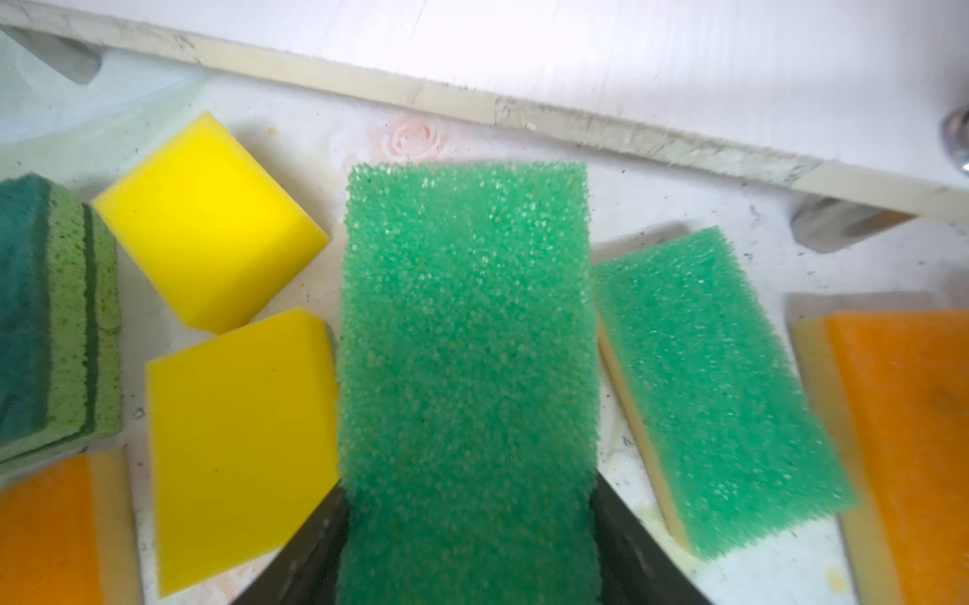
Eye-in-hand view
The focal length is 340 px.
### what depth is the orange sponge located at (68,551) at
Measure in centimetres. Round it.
13 centimetres

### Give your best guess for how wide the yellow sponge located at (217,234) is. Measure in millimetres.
88 millimetres

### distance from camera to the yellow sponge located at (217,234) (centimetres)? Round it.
16 centimetres

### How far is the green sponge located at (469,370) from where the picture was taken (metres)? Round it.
0.08 metres

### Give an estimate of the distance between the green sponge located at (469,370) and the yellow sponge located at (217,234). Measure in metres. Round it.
0.15 metres

